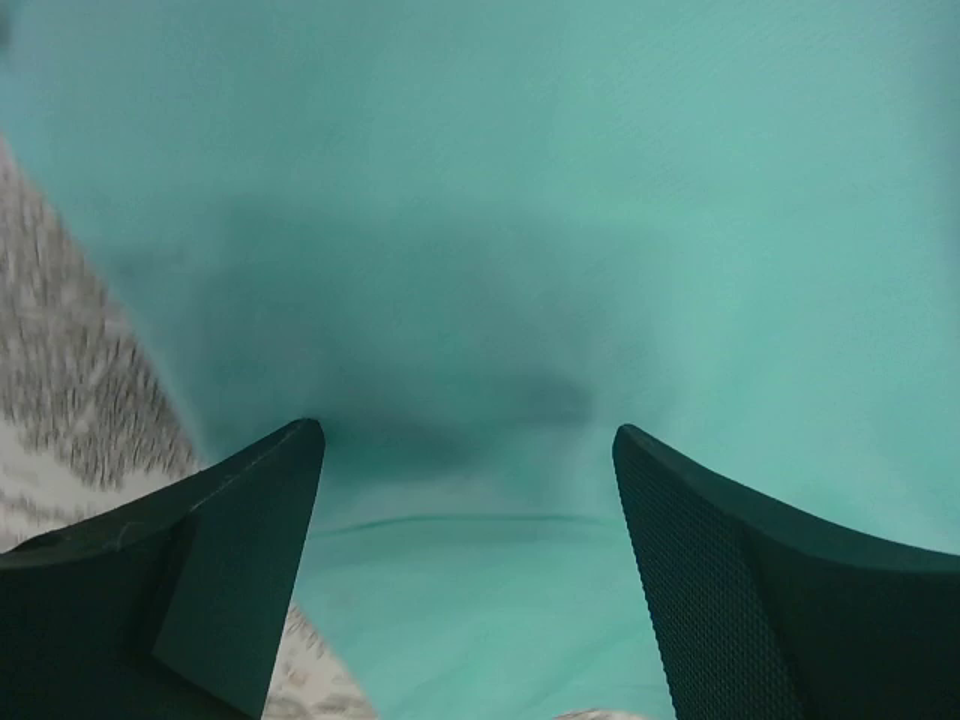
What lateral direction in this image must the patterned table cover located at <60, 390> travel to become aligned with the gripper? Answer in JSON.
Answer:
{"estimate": "right"}
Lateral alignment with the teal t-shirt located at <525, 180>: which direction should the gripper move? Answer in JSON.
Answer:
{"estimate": "right"}
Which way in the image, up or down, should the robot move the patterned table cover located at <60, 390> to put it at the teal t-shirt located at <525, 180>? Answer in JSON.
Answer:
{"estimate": "up"}
